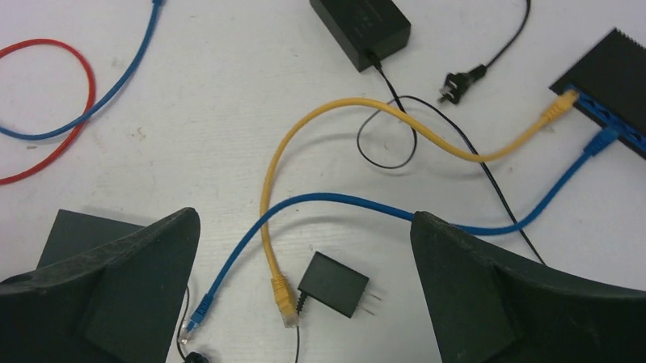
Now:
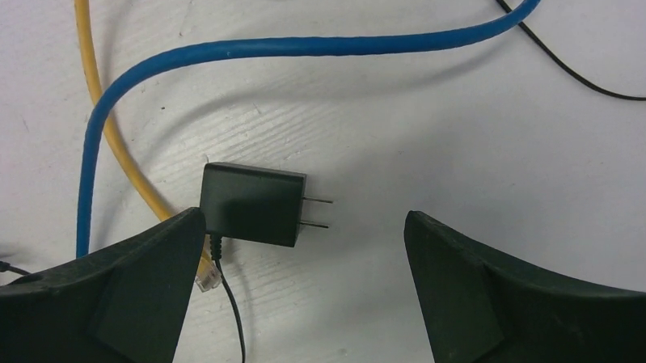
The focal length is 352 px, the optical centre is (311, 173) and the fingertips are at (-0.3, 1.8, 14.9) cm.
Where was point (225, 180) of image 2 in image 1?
[324, 264]
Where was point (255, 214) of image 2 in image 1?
[335, 290]
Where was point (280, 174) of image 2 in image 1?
[355, 271]
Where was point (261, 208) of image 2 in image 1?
[339, 287]
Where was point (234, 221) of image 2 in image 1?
[319, 289]
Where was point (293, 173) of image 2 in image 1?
[362, 274]
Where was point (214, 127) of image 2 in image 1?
[323, 231]
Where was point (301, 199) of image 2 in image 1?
[363, 291]
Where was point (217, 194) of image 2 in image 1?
[316, 270]
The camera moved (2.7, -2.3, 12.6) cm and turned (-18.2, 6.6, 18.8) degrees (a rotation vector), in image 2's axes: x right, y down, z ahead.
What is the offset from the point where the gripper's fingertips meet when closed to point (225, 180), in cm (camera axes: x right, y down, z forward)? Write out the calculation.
In image 1: (324, 264)
Lens distortion: small
Without the rotation = (324, 264) rotated by (18.2, -6.6, -18.8) degrees = (294, 150)
Parallax in x = 294 − 225 = 69 px
Pixels from centre = 294 − 311 = -17 px
Depth = (focal length × move right − pixels from centre × move ahead) ÷ parallax = (352 × 2.7 − (-17) × 12.6) ÷ 69 = (950.4 − (-214.2)) ÷ 69 = 1164.6 ÷ 69 = 16.9 cm
Right of the camera = (x − centre x) × depth ÷ focal length = (225 − 311) × 16.9 ÷ 352 = -4.1 cm
Down from the camera = (y − centre y) × depth ÷ focal length = (180 − 173) × 16.9 ÷ 352 = 0.3 cm
From the fingertips = (right, down, depth) − fingertips = (-4.1, 0.3, 16.9) − (-0.3, 1.8, 14.9) = (-3.8, -1.5, 2.0) cm
If I closed now, would that point be between the fingertips? no
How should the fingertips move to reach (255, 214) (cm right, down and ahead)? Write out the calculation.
In image 1: (335, 290)
Lens distortion: small
Without the rotation = (335, 290) rotated by (18.2, -6.6, -18.8) degrees = (311, 169)
Parallax in x = 311 − 255 = 56 px
Pixels from centre = 311 − 311 = 0 px
Depth = (focal length × move right − pixels from centre × move ahead) ÷ parallax = (352 × 2.7 − 0 × 12.6) ÷ 56 = (950.4 − 0) ÷ 56 = 950.4 ÷ 56 = 17.0 cm
Right of the camera = (x − centre x) × depth ÷ focal length = (255 − 311) × 17.0 ÷ 352 = -2.7 cm
Down from the camera = (y − centre y) × depth ÷ focal length = (214 − 173) × 17.0 ÷ 352 = 2.0 cm
From the fingertips = (right, down, depth) − fingertips = (-2.7, 2.0, 17.0) − (-0.3, 1.8, 14.9) = (-2.4, 0.2, 2.1) cm
If I closed now, would that point be between the fingertips? maybe
